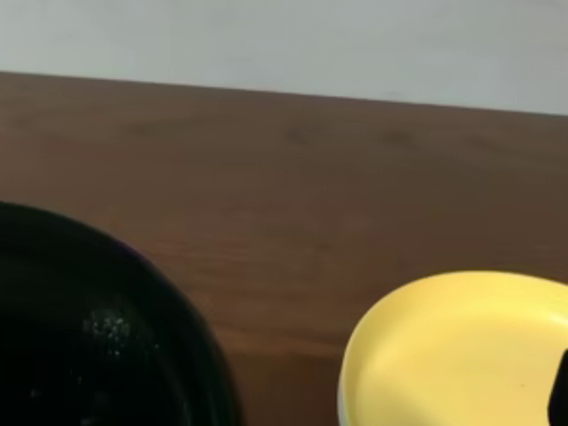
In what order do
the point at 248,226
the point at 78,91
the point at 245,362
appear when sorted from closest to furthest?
the point at 245,362 < the point at 248,226 < the point at 78,91

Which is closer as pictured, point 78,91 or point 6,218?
point 6,218

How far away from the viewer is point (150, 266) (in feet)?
1.148

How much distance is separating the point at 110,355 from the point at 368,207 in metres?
0.218

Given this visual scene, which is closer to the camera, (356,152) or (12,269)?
(12,269)

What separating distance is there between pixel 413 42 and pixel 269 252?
284 millimetres

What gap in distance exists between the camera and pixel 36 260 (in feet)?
1.174

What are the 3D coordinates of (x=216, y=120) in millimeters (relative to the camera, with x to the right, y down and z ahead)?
(-60, -83, 543)

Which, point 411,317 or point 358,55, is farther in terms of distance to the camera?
point 358,55

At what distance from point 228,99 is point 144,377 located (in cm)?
34.1

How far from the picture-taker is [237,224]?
0.419m

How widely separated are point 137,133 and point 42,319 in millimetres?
224

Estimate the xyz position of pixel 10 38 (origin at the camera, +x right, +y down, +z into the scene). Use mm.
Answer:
(-267, -170, 573)

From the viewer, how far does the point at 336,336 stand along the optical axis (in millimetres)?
342

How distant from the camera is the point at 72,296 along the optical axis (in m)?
0.339

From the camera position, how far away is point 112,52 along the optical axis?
0.580 metres

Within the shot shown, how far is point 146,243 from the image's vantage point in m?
0.394

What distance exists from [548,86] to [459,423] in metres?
0.407

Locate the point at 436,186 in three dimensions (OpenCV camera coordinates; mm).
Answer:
(116, -21, 481)

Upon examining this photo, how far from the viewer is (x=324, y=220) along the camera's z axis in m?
0.432

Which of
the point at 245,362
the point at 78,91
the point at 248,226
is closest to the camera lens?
the point at 245,362

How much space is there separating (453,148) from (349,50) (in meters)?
0.134

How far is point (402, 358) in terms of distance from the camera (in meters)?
0.321
